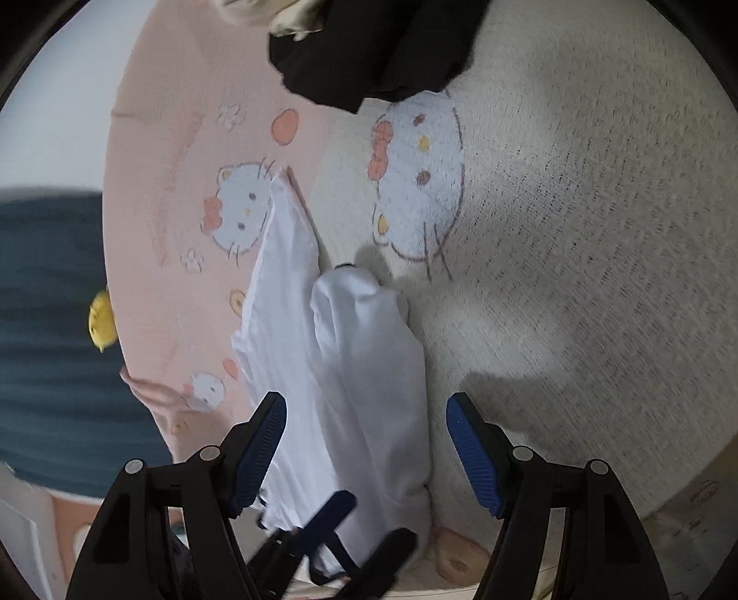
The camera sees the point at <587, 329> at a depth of 79 millimetres.
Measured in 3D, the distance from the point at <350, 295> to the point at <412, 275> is 39 millimetres.
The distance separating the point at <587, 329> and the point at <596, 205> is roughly 46 millimetres.
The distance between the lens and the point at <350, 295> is 172 millimetres.
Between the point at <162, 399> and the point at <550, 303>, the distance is 1032 millimetres.
